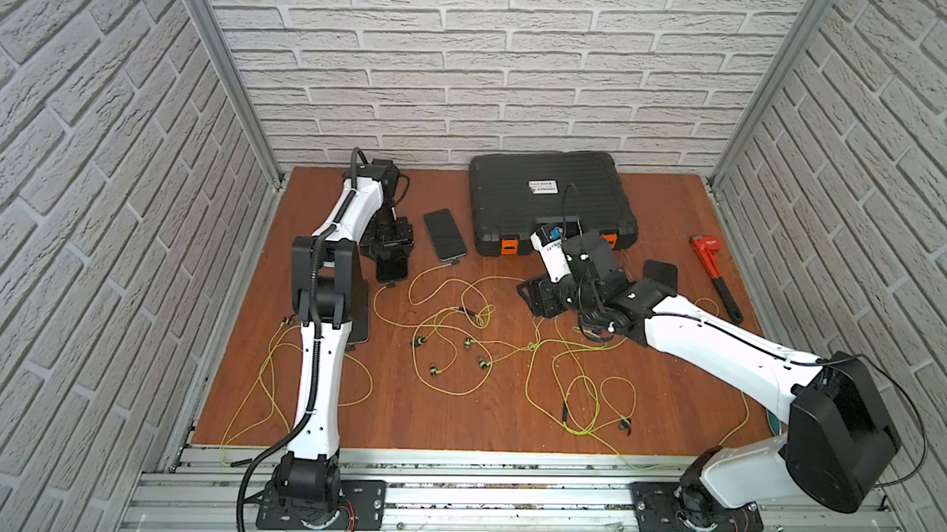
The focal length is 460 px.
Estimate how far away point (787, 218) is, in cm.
99.8
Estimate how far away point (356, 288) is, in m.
0.684
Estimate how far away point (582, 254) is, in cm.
65.1
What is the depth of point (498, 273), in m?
1.048
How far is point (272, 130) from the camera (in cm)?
115.9
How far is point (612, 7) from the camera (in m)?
0.924
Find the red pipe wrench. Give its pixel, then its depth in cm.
(707, 246), 107.7 cm
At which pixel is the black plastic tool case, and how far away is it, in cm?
(585, 192), 111.0 cm
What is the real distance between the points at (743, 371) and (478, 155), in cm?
84.8
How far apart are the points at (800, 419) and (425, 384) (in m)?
0.615
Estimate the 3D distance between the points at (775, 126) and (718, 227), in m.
0.262
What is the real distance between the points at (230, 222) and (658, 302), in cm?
91.9
